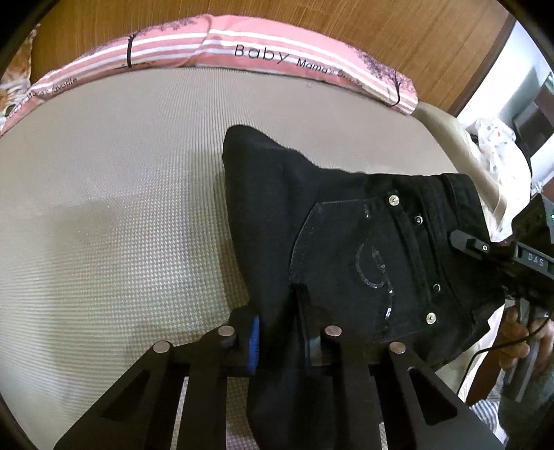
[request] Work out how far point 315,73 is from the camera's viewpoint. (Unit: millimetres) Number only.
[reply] 322
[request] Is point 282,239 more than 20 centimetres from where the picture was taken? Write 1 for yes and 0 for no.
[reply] 0
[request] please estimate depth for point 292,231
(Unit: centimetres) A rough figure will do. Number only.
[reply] 14
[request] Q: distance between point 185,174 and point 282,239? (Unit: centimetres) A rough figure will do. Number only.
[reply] 11
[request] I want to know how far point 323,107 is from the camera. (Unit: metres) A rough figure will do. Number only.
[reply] 0.30
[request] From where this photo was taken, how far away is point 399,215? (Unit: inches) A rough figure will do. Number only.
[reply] 7
